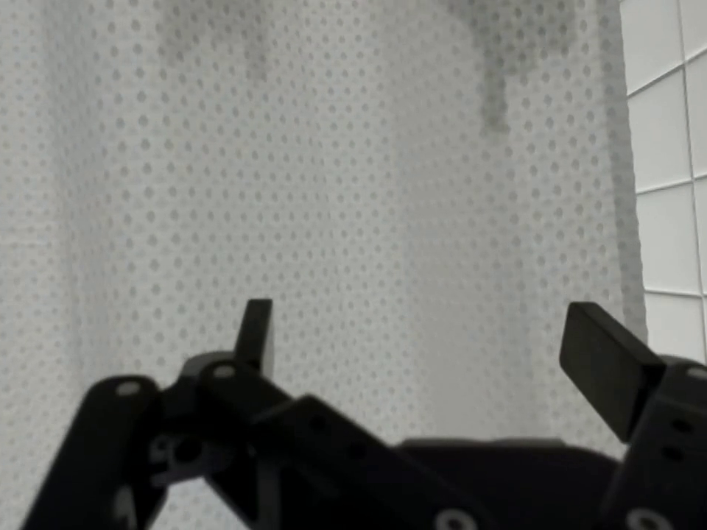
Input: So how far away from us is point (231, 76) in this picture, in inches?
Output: roughly 9.6 in
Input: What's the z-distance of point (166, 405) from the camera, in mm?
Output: roughly 109 mm
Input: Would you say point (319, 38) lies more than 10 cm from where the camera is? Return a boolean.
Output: true
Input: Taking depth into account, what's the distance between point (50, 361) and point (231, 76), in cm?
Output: roughly 18.9 cm
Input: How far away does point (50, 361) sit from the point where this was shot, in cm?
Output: roughly 29.5 cm
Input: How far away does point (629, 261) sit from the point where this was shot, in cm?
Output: roughly 23.9 cm
